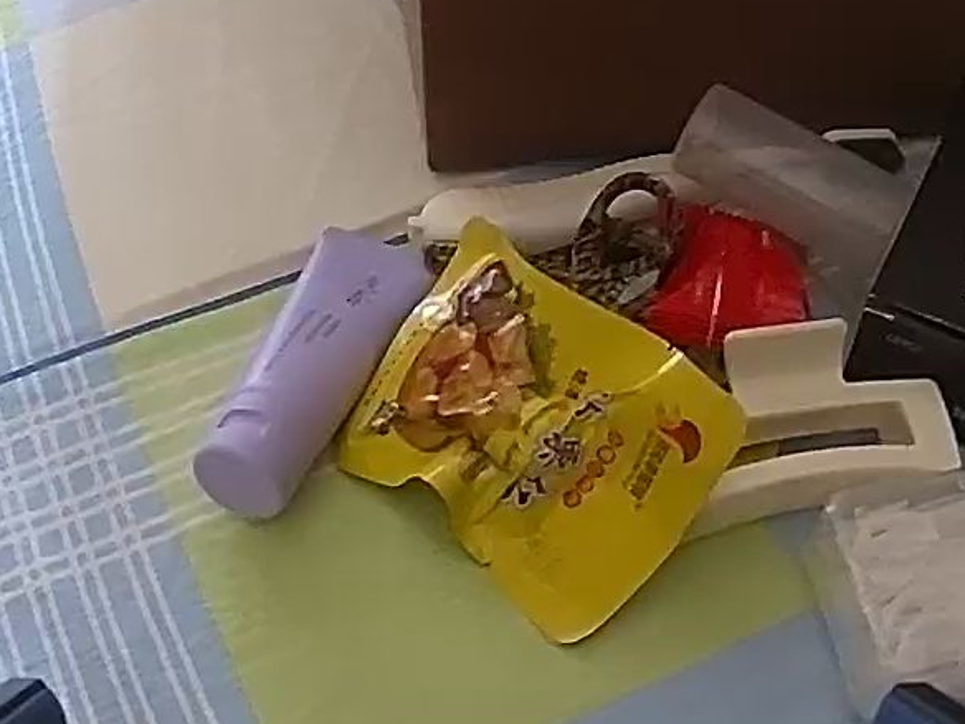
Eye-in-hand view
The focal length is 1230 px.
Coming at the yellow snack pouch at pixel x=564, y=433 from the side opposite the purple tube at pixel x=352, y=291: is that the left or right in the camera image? right
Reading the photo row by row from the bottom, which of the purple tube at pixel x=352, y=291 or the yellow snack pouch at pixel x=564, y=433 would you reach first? the yellow snack pouch
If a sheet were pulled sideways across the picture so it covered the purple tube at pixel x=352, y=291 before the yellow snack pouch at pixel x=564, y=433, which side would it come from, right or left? left
